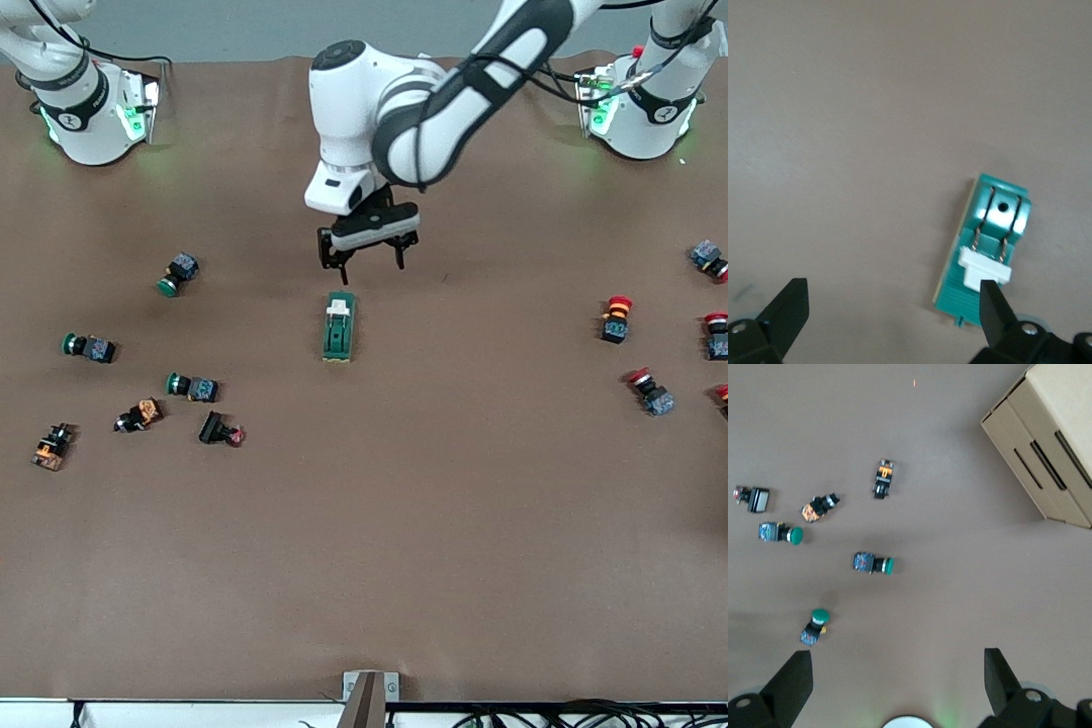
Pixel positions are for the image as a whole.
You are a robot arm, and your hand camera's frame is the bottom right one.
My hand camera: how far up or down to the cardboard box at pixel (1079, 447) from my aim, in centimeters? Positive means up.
15.5
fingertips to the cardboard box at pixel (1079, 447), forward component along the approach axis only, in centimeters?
19.7
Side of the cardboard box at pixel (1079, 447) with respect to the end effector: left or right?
right
